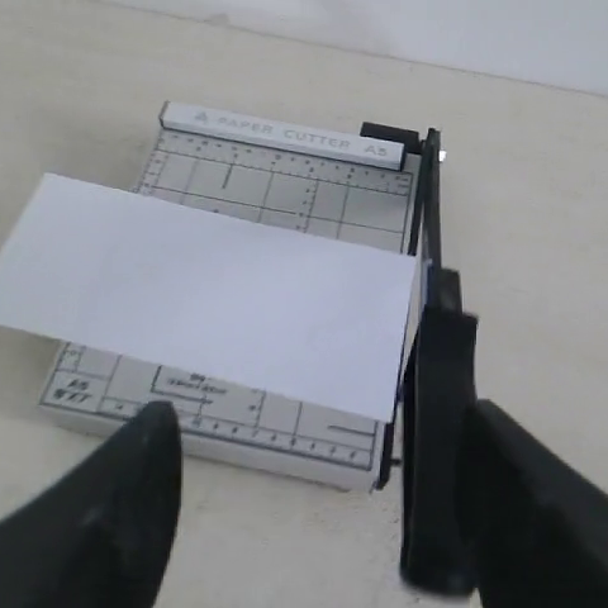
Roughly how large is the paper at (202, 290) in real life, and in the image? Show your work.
True span ≈ 24.3 cm
Edge pixels: (5, 240), (402, 341)
Span in pixels = √((402 − 5)² + (341 − 240)²) = 410 px
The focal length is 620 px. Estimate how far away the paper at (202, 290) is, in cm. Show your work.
Depth = focal length × true span ÷ span in pixels = 620 × 24.3 ÷ 410 = 36.7 cm
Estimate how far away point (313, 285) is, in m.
0.36
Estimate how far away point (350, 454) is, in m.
0.31
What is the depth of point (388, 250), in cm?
37.8
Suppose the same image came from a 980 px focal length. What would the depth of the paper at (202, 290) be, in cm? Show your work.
Depth = focal length × true span ÷ span in pixels = 980 × 24.3 ÷ 410 = 58.1 cm
